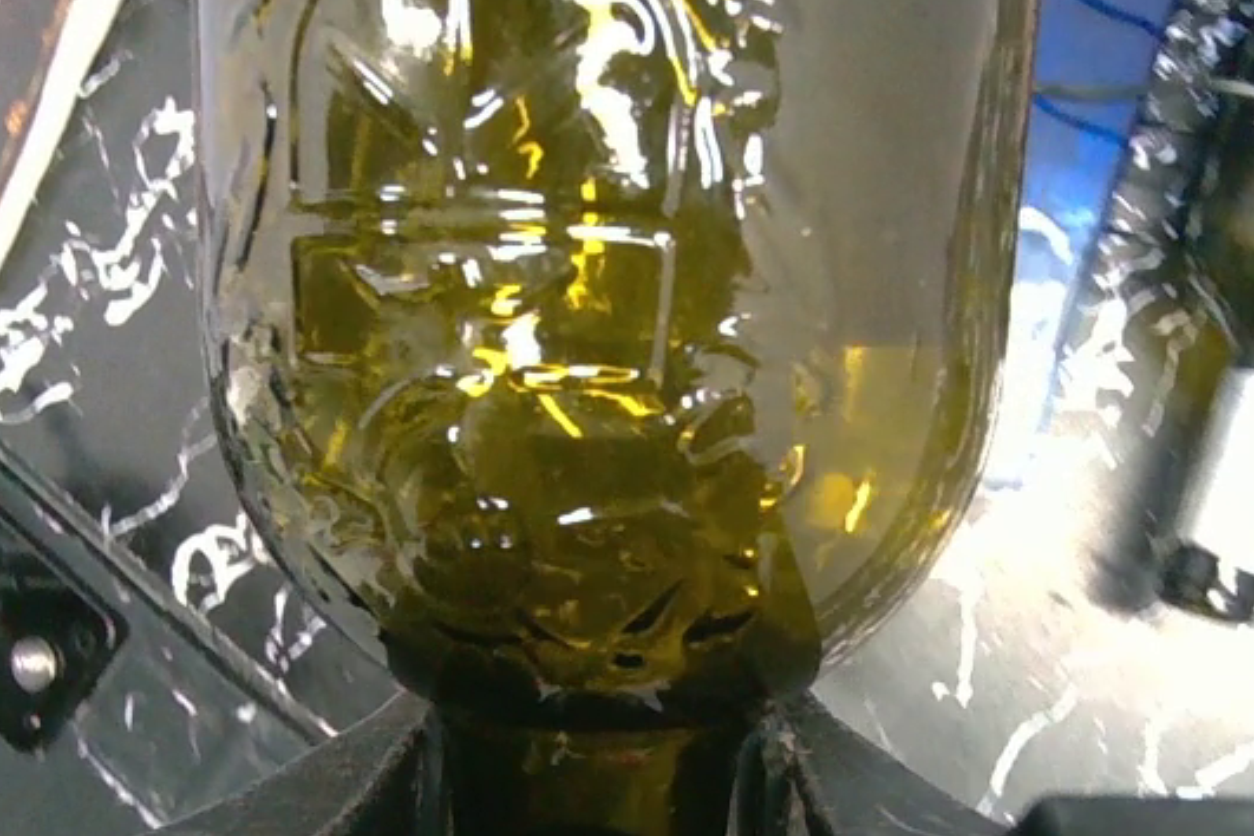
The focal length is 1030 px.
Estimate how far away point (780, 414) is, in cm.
9.0
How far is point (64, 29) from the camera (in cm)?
43.0
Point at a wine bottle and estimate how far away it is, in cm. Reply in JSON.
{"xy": [610, 192], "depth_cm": 8.2}
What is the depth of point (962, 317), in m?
0.096
